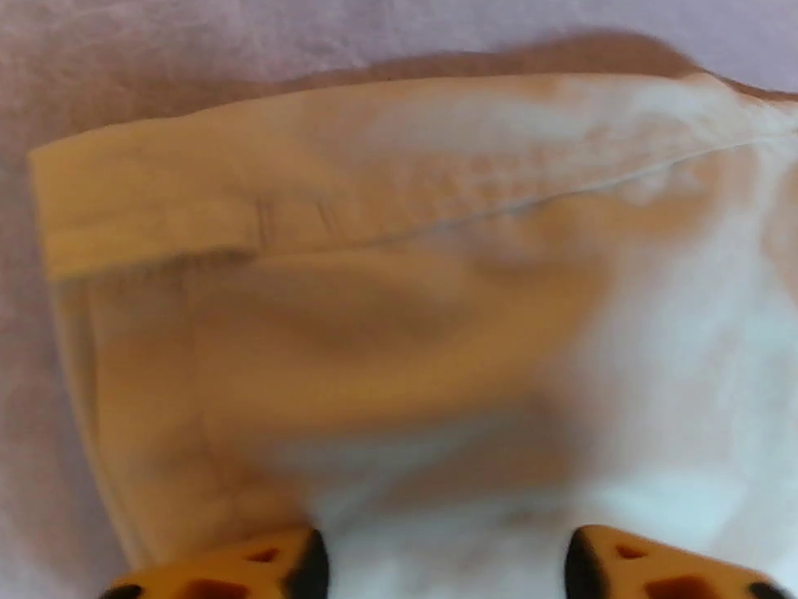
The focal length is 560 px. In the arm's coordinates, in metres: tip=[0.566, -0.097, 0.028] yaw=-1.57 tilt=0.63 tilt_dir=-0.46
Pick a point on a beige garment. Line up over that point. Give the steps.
Beige garment: pixel (454, 323)
Going straight down, the gripper lands at: (386, 502)
Error right in the image ≈ 0.013 m
Error up in the image ≈ 0.035 m
Image right, in the arm's axes = (cos(yaw), sin(yaw)) = (cos(-1.57), sin(-1.57)) = (0.001, -1.000)
Image up, in the arm's axes = (-sin(yaw), cos(yaw)) = (1.000, 0.001)
Move = error right × image right + error up × image up = 0.013 × (0.001, -1.000) + 0.035 × (1.000, 0.001) = (0.035, -0.013) m
Goal = tip + move = (0.566, -0.097) + (0.035, -0.013) = (0.601, -0.110) m
Distance to move = √(0.035² + (-0.013)²) = 0.037 m
Lined up already (within 0.02 m)? 0.037 ≥ 0.02, so no
